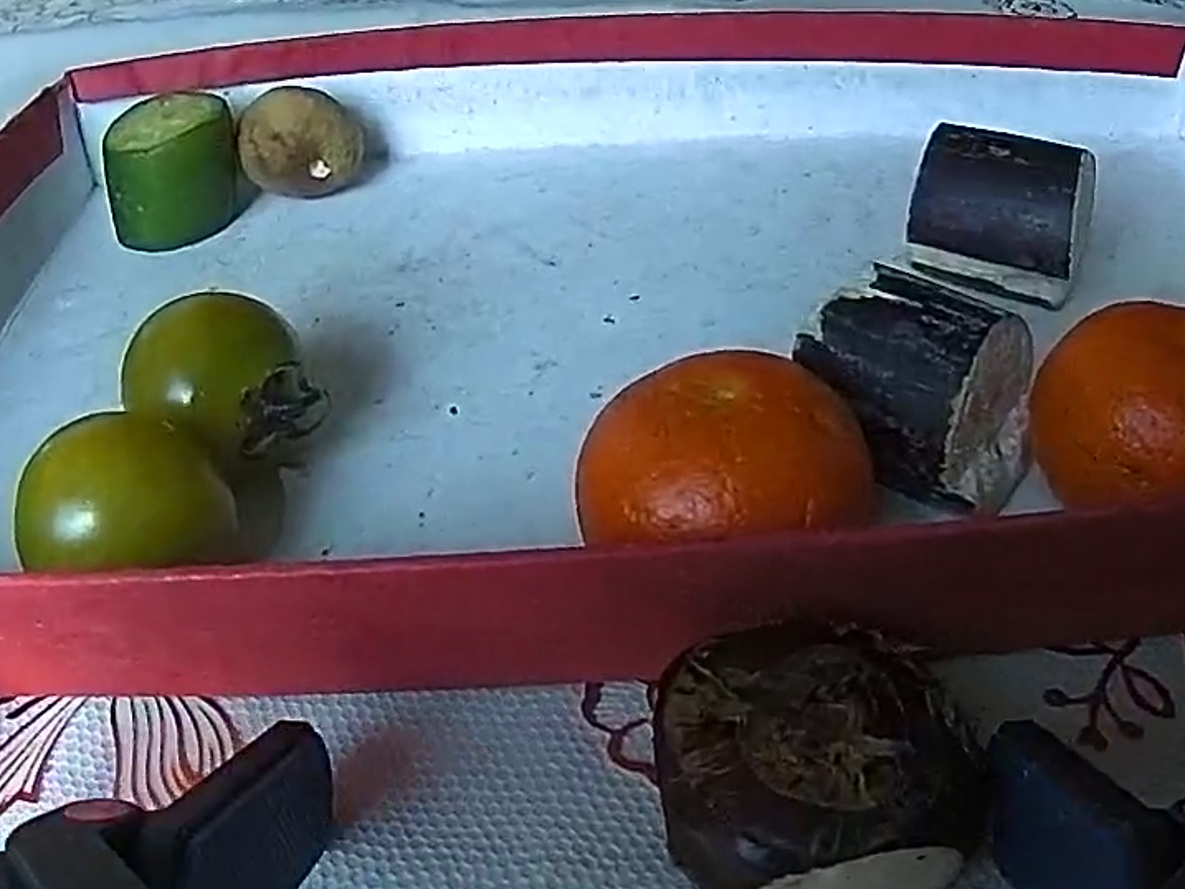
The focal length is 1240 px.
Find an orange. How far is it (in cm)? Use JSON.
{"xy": [721, 443], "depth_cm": 16.9}
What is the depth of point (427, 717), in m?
0.17
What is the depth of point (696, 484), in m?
0.17
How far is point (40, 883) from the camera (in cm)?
8.1
